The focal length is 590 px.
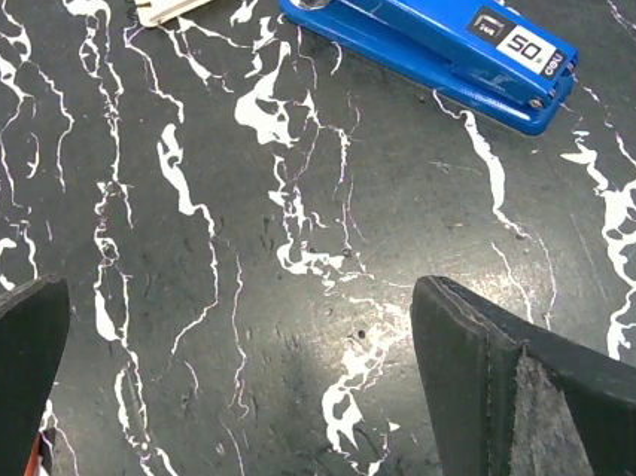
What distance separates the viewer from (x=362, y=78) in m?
0.288

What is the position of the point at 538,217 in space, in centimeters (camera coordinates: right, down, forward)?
(9.4, -0.9, 25.8)

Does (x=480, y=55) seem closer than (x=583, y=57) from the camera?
Yes

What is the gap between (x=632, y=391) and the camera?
0.076 metres

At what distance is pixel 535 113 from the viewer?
0.259 m

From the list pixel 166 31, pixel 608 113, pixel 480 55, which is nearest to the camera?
pixel 480 55

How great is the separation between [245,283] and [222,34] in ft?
0.448

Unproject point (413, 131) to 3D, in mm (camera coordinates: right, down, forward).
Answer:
(44, -50, 277)

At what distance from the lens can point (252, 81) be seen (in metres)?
0.300

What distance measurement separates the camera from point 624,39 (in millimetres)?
268

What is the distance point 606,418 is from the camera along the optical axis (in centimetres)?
7.1

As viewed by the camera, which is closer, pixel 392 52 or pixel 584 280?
pixel 584 280

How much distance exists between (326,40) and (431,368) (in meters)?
0.208

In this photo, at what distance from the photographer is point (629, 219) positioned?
9.88 inches

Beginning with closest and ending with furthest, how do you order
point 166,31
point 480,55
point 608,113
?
point 480,55 → point 608,113 → point 166,31

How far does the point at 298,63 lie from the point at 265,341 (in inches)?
5.52

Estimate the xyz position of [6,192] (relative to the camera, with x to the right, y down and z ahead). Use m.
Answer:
(-0.175, -0.025, 0.314)

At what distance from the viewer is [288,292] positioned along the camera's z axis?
0.890 ft

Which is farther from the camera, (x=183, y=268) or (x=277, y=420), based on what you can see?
(x=183, y=268)

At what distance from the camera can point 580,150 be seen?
261 millimetres

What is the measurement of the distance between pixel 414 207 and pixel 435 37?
7.4 centimetres

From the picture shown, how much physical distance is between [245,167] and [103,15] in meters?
0.136

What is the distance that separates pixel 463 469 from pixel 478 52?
0.174m
